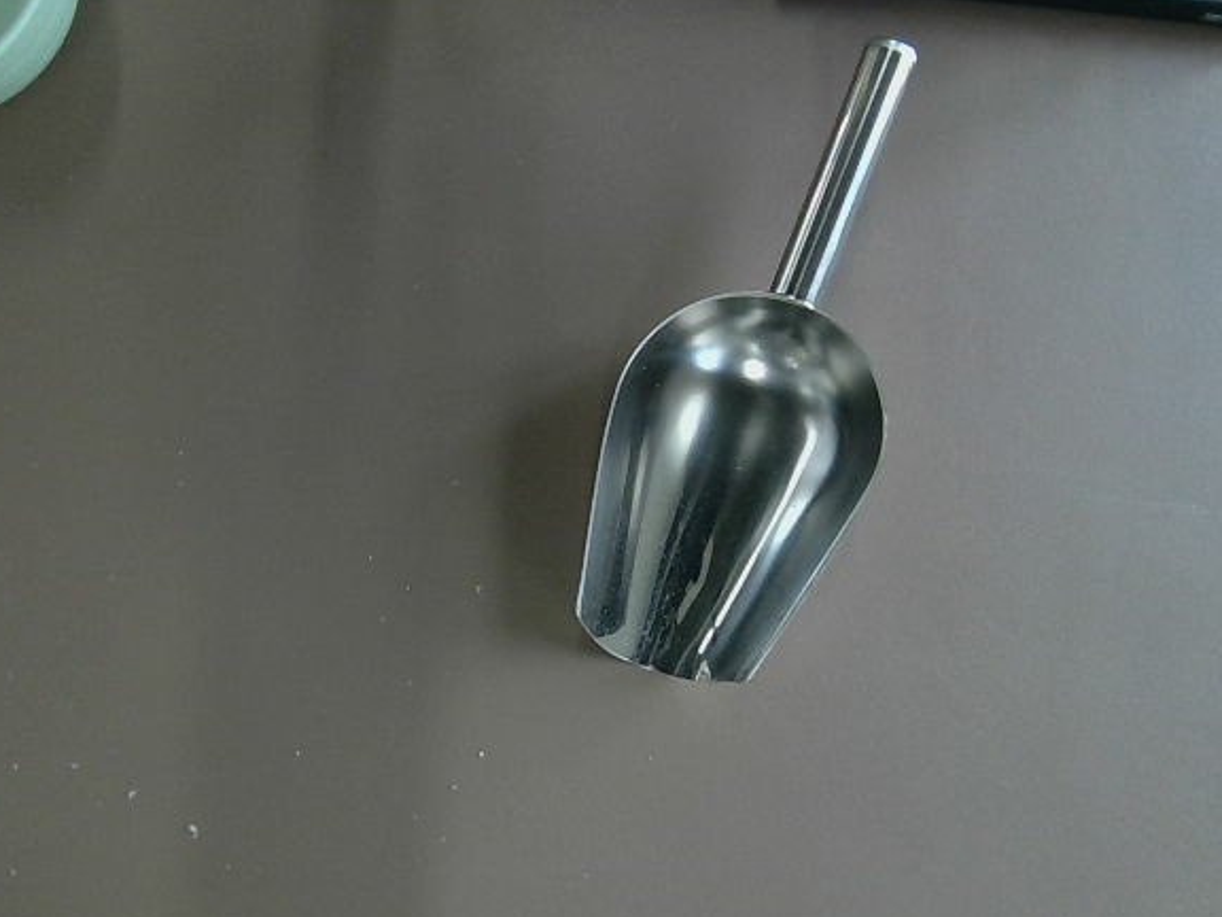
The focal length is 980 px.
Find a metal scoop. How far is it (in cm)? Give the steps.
Pixel: (732, 510)
Edge pixels: (664, 672), (873, 43)
Apparent size = sqrt((873 - 664)**2 + (672 - 43)**2) = 663 px
Physical size ~ 23.7 cm
Distance from the camera = focal length * physical size / apparent size = 980 * 23.7 / 663 = 35.0 cm
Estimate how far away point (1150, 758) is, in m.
0.390
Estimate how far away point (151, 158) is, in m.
0.383
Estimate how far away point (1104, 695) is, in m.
0.390
